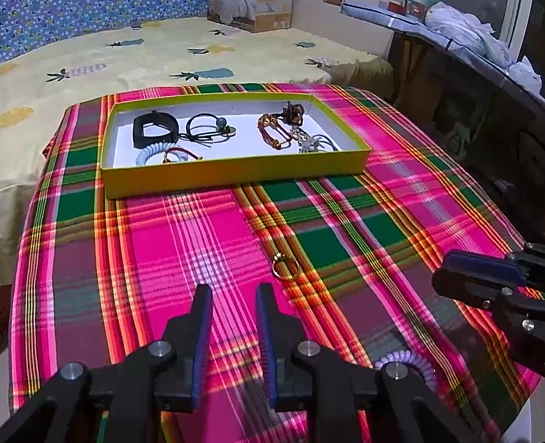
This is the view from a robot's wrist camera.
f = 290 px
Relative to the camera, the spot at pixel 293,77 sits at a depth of 765 millimeters.
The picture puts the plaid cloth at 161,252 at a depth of 208 millimeters.
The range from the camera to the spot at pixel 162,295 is 184 millimeters.
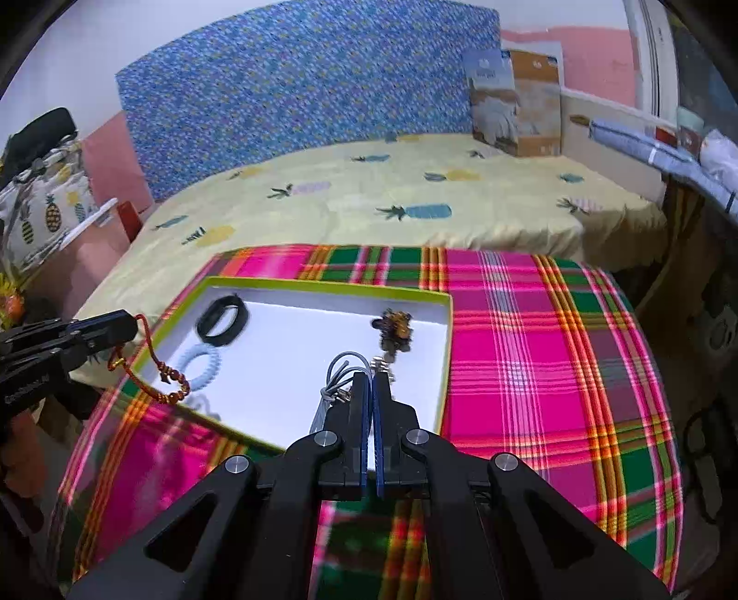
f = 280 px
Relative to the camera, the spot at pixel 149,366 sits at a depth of 227 millimeters.
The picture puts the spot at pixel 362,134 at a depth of 1189 millimeters.
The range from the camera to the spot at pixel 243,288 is 297 millimeters.
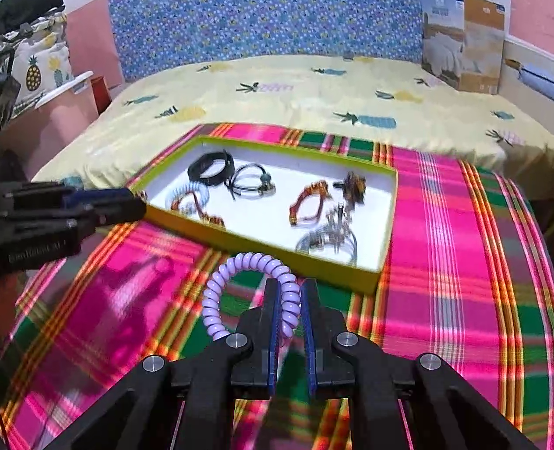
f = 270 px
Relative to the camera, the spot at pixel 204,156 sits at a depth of 351 millimeters.
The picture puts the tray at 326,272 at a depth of 211 millimeters.
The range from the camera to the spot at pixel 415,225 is 262 millimeters.
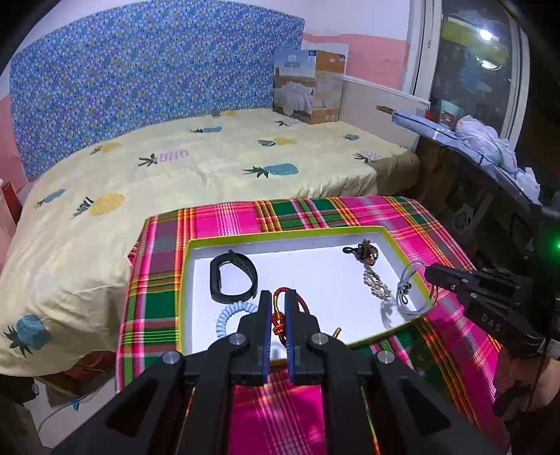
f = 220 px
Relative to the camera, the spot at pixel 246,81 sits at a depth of 1138 millimeters.
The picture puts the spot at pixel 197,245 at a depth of 253 millimeters.
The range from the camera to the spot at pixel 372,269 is 281 millimeters.
